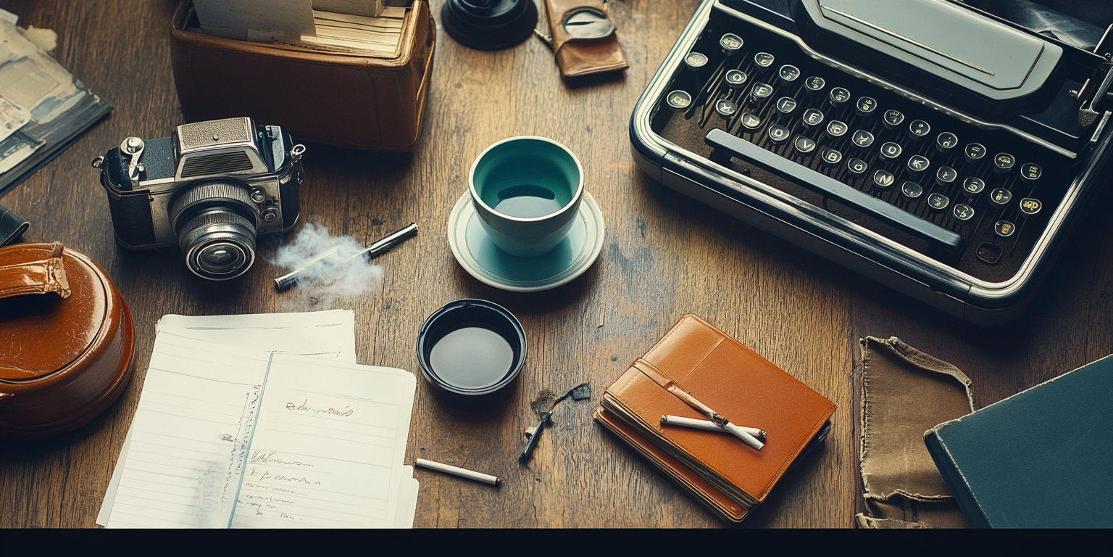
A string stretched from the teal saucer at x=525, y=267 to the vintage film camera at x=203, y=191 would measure 238 millimetres.
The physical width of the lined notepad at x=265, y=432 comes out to 197 millimetres.
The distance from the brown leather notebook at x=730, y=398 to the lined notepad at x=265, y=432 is 332 millimetres.
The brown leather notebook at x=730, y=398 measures 141 millimetres across.
